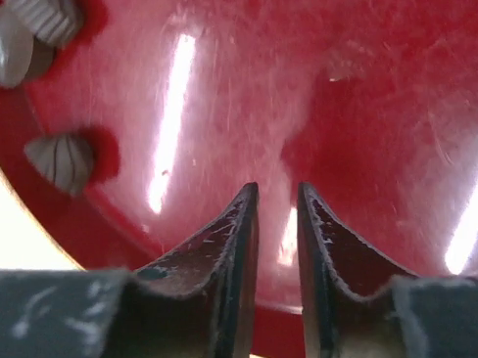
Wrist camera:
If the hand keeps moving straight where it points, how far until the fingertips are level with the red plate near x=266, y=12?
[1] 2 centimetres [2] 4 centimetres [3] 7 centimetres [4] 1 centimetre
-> 3
